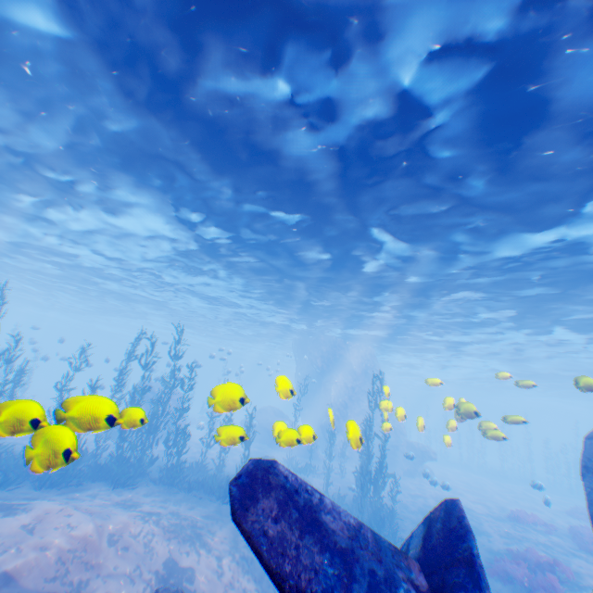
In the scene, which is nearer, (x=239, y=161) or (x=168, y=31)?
(x=168, y=31)

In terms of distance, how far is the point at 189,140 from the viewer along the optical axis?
9.90 meters

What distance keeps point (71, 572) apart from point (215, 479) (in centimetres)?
847

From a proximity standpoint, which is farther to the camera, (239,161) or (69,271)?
(69,271)

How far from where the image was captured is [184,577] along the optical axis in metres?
9.33

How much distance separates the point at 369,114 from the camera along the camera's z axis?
26.2ft

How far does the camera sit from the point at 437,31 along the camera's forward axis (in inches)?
238

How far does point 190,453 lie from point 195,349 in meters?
57.0

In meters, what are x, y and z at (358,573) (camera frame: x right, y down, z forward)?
(0.63, 2.81, 3.01)

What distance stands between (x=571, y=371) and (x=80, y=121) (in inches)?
1764

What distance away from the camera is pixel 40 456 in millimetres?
3439

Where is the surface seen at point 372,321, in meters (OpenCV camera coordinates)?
(6.76, 2.28, 26.53)

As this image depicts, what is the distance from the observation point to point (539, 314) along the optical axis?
18828mm

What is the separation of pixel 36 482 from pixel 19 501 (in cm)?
522

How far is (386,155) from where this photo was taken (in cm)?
916

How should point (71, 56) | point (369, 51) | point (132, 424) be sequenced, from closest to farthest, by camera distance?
point (132, 424), point (369, 51), point (71, 56)

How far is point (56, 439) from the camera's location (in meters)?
3.52

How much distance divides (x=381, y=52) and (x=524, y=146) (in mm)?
4844

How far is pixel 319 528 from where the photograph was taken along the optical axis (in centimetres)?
323

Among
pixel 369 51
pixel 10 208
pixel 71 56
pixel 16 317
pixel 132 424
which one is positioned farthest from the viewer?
pixel 16 317

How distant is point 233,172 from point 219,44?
4.31 metres

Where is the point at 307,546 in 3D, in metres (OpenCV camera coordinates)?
(0.11, 2.54, 3.01)

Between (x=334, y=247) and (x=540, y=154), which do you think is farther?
(x=334, y=247)
